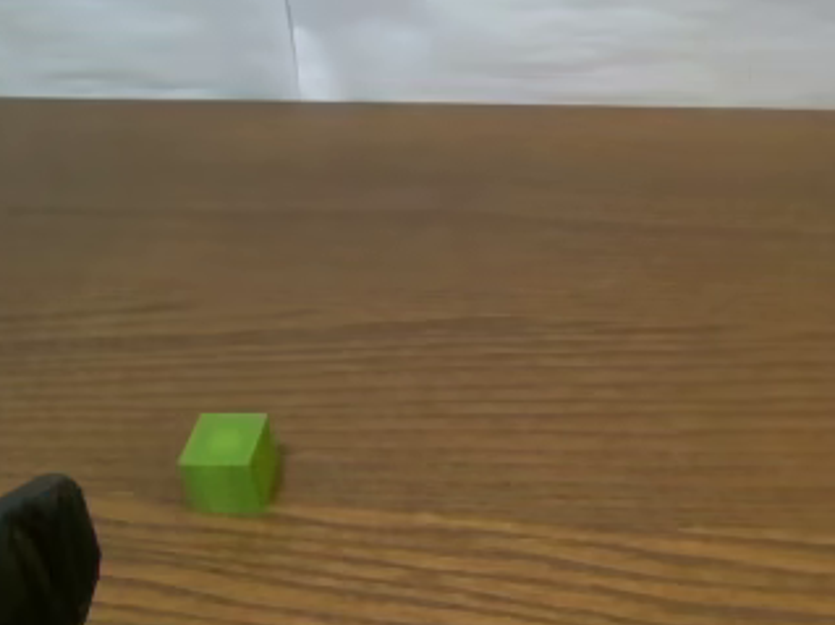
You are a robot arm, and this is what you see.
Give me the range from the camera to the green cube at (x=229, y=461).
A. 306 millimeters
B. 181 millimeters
A
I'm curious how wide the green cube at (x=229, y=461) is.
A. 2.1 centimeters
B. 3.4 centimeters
B
